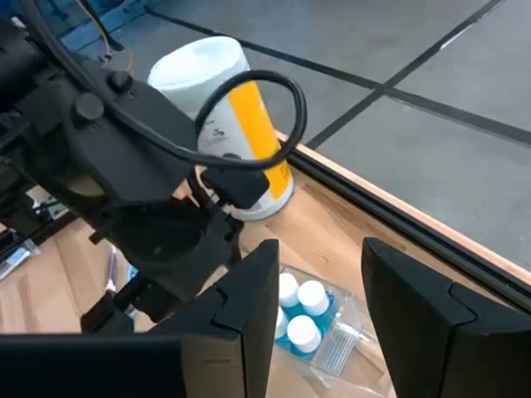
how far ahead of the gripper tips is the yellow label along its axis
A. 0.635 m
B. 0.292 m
B.
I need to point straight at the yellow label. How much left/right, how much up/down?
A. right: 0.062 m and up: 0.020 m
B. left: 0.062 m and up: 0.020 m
B.
